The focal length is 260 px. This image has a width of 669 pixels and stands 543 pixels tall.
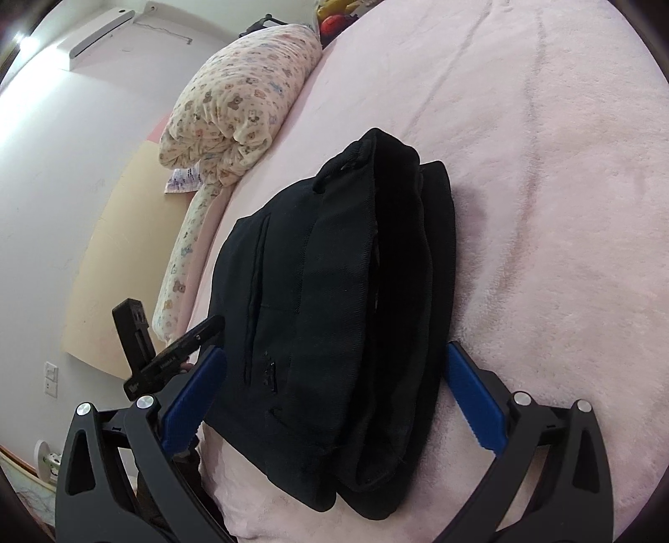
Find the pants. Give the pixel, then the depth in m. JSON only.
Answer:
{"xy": [335, 318], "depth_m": 0.108}

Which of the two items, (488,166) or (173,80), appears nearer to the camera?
(488,166)

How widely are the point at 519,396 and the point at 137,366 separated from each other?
34.7 cm

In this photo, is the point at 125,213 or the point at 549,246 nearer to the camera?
the point at 549,246

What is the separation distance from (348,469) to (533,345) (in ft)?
0.302

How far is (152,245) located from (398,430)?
129.2 centimetres

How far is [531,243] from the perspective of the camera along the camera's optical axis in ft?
0.299

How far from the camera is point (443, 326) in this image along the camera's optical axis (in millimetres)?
110

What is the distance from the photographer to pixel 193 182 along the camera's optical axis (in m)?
1.075

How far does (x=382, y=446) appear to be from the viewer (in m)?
0.095

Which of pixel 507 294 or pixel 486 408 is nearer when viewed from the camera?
pixel 486 408

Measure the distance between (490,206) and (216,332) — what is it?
289 millimetres

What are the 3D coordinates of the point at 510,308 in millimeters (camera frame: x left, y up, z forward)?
(-75, -16, 92)

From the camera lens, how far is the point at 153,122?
1.129 metres

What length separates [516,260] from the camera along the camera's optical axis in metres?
0.096

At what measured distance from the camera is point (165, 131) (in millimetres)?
639

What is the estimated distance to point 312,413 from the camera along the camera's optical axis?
10.2cm

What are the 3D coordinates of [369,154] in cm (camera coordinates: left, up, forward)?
(-1.6, 5.5, 11.2)
